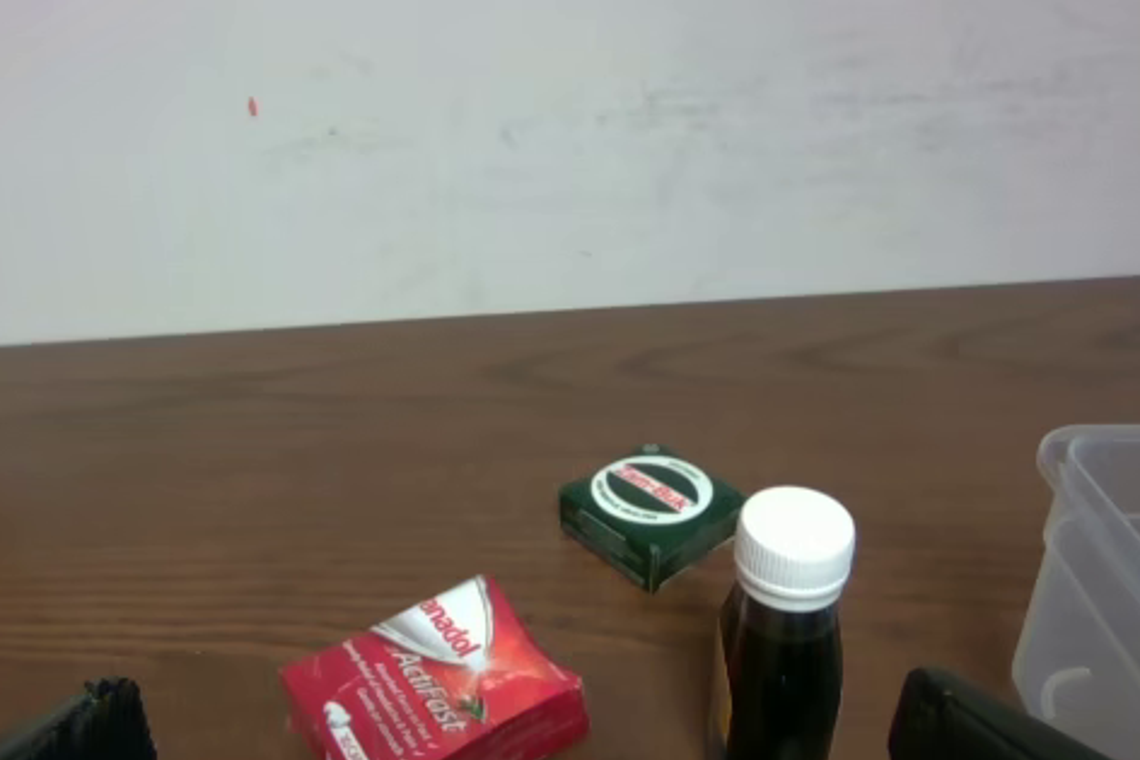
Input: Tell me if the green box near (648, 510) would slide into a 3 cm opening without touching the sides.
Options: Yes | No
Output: No
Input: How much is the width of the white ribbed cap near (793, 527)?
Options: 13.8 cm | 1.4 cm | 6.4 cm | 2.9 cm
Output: 2.9 cm
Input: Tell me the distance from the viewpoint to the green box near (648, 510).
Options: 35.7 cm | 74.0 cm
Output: 35.7 cm
